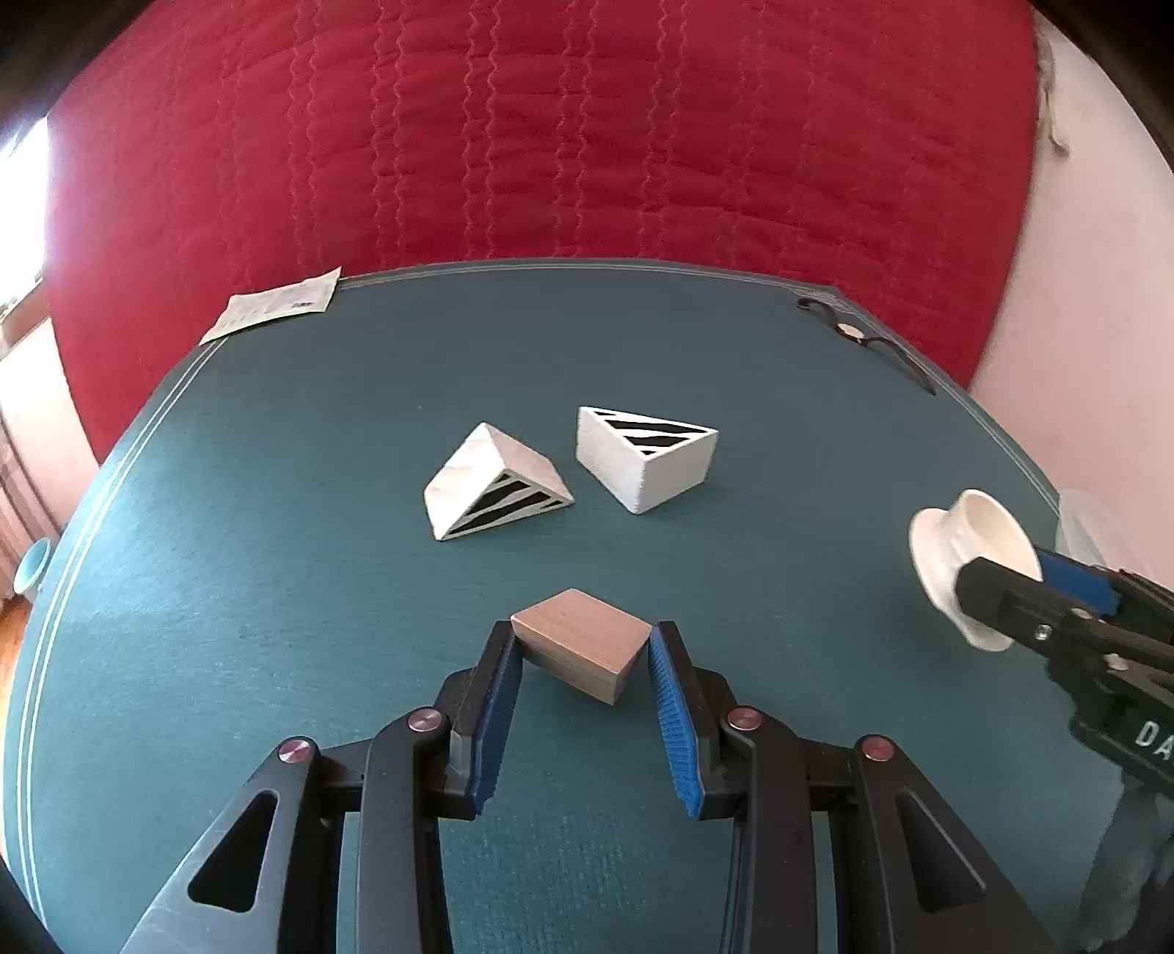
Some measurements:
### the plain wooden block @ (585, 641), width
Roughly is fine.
3 centimetres

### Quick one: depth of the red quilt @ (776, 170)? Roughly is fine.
40 centimetres

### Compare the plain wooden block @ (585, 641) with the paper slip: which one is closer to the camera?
the plain wooden block

